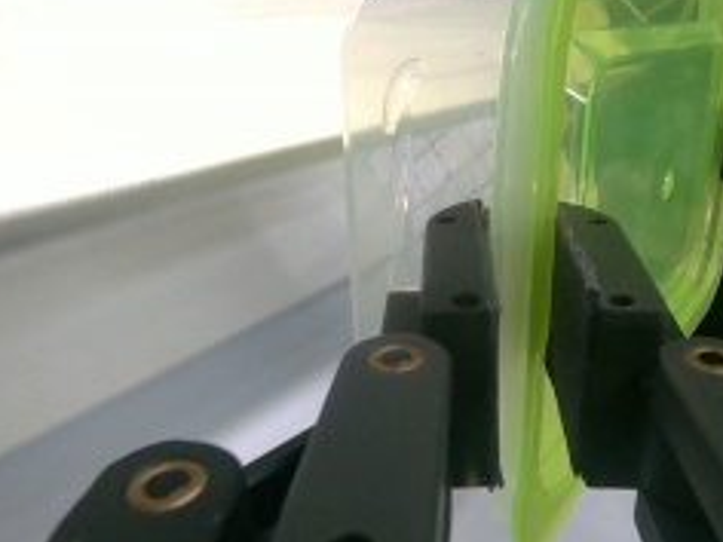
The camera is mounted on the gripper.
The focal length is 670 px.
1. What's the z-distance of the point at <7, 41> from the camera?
Roughly 14.2 inches
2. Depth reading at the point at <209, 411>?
Roughly 13.4 inches
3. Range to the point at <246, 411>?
Roughly 13.8 inches
